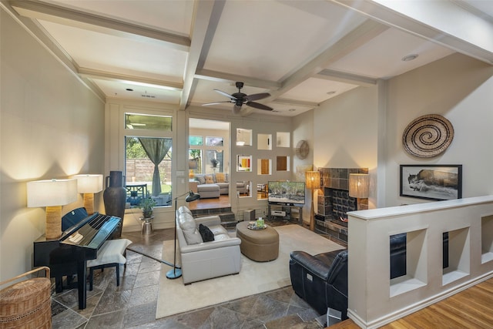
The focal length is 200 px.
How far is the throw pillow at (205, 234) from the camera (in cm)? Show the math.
Edge pixels: (201, 223), (209, 242)
Real size: about 31.2 cm
Size in the image = sqrt((209 - 201)^2 + (242 - 223)^2) = 21 px
Depth = focal length * real size / size in the image = 200 * 31.2 / 21 = 297.1 cm
